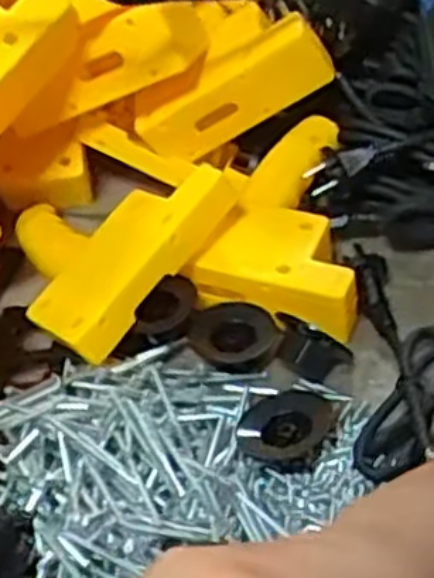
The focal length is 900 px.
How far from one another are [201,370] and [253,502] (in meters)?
0.103

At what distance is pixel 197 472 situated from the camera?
430 mm

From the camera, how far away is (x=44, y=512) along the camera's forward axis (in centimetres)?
40.5

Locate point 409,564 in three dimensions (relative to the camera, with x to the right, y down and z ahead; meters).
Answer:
(0.055, 0.079, 0.249)

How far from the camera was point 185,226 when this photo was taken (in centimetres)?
50.3

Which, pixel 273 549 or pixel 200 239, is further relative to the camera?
pixel 200 239

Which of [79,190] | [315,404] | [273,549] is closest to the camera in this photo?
[273,549]

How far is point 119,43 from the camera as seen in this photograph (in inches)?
21.86

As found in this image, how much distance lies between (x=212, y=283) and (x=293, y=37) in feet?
0.518

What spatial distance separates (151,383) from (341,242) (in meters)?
0.177

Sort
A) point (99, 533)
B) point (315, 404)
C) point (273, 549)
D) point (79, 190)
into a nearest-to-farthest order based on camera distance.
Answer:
1. point (273, 549)
2. point (99, 533)
3. point (315, 404)
4. point (79, 190)

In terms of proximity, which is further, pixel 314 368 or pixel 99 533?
pixel 314 368

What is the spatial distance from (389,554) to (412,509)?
0.028 m

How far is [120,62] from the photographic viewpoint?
0.563 meters

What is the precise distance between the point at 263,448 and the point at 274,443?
0.017m

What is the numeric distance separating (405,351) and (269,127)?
200mm

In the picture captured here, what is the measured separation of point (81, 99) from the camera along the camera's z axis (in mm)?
577

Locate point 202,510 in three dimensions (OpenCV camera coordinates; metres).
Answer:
(-0.007, 0.104, 0.419)

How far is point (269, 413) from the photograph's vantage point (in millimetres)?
459

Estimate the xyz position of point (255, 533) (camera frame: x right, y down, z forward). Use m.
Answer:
(0.018, 0.114, 0.413)

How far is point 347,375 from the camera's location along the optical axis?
505 millimetres

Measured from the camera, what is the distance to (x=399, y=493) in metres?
0.286

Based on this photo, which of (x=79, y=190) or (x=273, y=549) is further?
(x=79, y=190)
